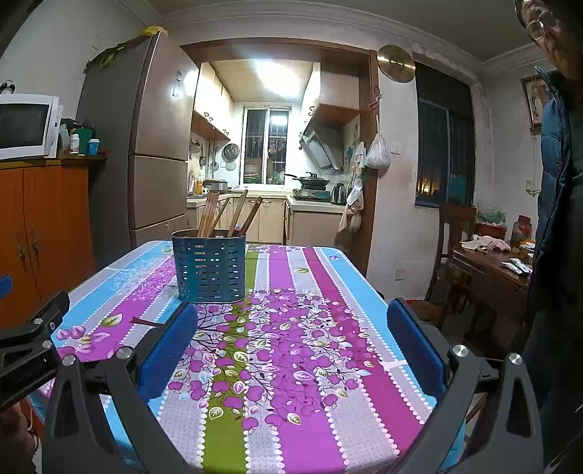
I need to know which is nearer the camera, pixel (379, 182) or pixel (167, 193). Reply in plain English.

Closer: pixel (167, 193)

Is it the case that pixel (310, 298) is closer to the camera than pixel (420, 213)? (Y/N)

Y

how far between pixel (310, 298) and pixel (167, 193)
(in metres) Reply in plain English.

roughly 1.07 meters

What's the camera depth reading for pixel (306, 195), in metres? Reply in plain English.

2.41 meters.

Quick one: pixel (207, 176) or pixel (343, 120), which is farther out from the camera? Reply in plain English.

Pixel (207, 176), I'd say.

